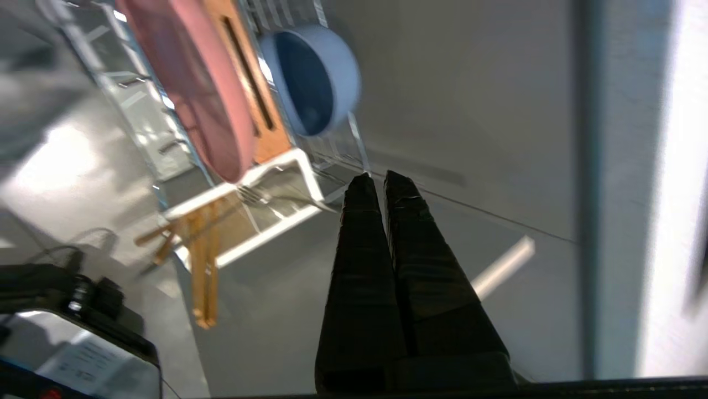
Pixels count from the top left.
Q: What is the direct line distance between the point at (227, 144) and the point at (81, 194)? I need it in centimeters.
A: 69.0 centimeters.
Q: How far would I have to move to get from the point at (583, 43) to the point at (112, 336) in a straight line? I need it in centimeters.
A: 82.0 centimeters.
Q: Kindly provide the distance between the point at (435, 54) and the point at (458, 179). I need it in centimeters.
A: 15.5 centimeters.
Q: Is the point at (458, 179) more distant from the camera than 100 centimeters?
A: No.
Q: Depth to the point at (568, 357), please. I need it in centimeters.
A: 44.6 centimeters.
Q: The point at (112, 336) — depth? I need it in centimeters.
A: 66.2 centimeters.
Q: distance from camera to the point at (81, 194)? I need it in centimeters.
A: 77.1 centimeters.
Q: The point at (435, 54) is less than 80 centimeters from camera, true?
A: Yes.
